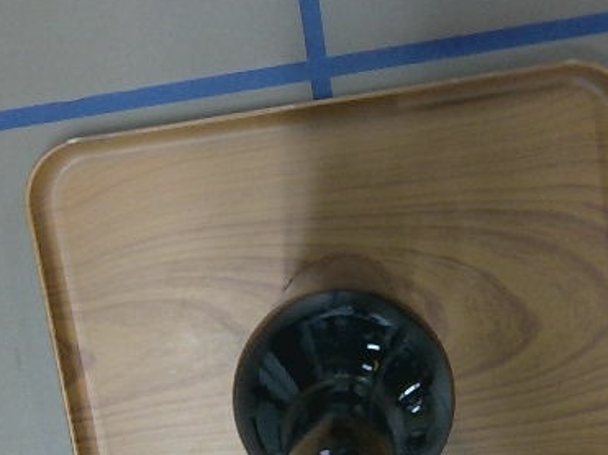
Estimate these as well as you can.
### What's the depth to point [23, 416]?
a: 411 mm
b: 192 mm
a: 411 mm

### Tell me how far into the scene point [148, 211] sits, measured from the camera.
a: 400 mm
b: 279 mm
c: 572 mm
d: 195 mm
a: 400 mm

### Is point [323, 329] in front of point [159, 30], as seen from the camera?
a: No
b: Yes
b: Yes

